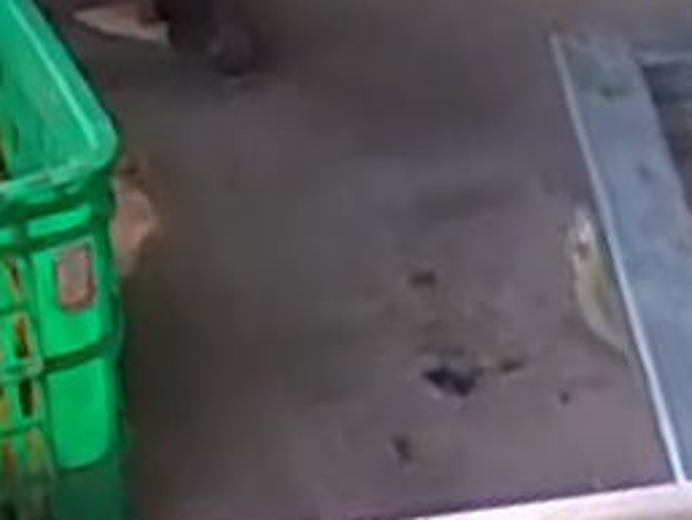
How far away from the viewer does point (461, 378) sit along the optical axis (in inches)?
54.74

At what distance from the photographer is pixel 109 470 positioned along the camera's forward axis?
1.180 meters

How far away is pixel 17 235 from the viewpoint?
1.025m

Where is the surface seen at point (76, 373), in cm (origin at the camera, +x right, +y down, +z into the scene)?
(-15.1, 6.4, 112.1)

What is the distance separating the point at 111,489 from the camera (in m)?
1.190

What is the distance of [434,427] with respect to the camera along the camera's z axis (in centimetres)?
136.0

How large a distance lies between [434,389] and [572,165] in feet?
1.041

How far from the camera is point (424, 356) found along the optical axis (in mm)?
1403

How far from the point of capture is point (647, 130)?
1268mm

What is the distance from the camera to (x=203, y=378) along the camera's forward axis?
1.375m

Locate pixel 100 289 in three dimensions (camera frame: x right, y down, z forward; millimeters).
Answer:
(-134, 16, 1096)

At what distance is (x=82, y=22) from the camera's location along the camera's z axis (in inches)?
70.07

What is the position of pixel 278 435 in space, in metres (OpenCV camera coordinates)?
(-0.046, 0.119, 1.371)

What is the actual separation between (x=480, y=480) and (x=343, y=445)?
0.316ft
